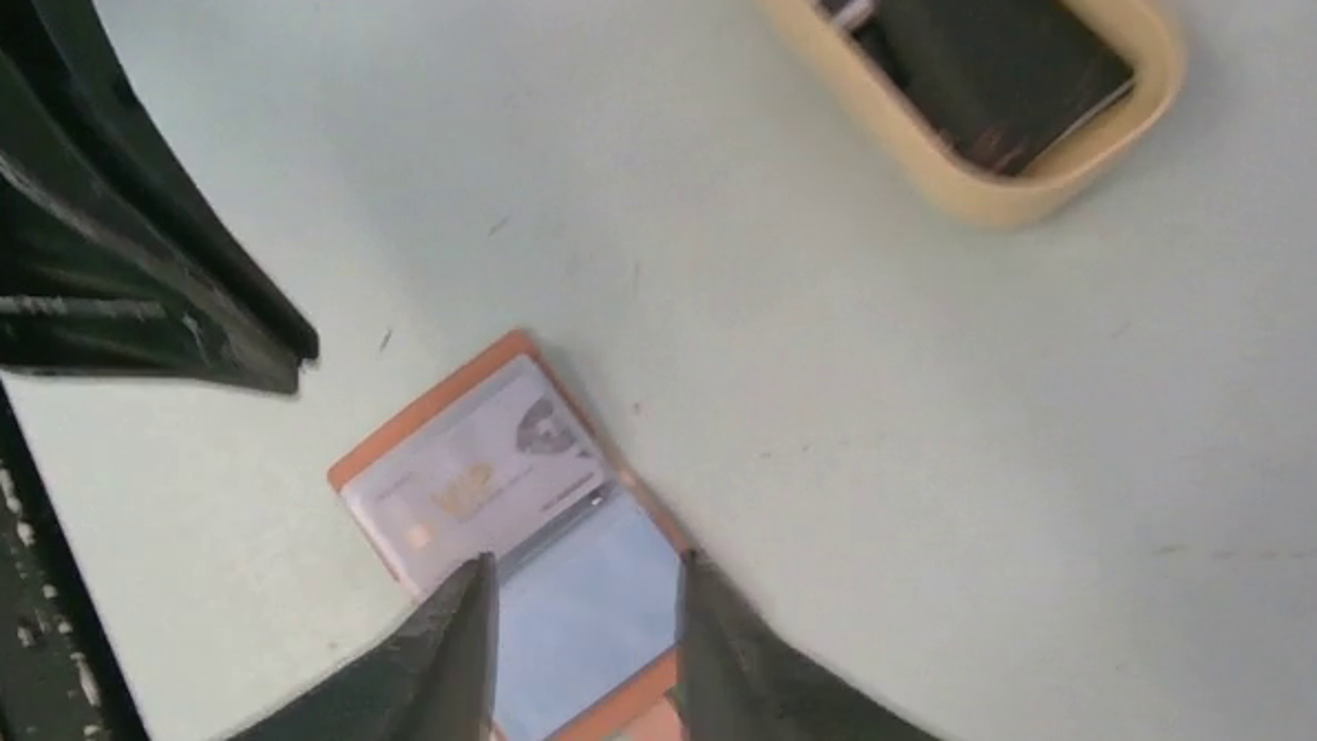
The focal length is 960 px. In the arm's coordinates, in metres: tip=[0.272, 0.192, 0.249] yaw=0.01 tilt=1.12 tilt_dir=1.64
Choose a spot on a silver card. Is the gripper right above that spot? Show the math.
Silver card: at (498, 470)
Where the gripper would land: (661, 645)
Offset right in the picture ≈ -0.064 m
Offset up in the picture ≈ 0.071 m
Picture right, in the arm's axes = (cos(yaw), sin(yaw)) = (cos(0.01), sin(0.01)) = (1.000, 0.010)
Picture up, in the arm's axes = (-sin(yaw), cos(yaw)) = (-0.010, 1.000)
Move = offset right × picture right + offset up × picture up = -0.064 × (1.000, 0.010) + 0.071 × (-0.010, 1.000) = (-0.065, 0.070) m
Goal = tip + move = (0.272, 0.192) + (-0.065, 0.070) = (0.207, 0.262) m
Distance to move = √((-0.065)² + 0.070²) = 0.096 m
Lined up (within 0.02 m)? 0.096 ≥ 0.02, so no
